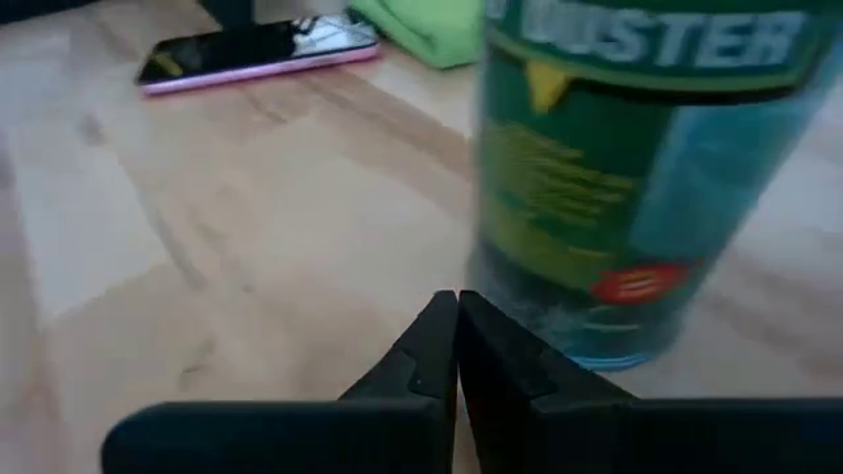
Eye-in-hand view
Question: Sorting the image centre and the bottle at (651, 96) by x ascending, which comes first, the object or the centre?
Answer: the centre

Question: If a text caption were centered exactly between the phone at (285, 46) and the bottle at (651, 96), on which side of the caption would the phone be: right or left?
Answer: left

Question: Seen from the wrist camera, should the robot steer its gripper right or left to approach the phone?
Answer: left

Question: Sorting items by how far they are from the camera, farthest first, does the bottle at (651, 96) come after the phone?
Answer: yes

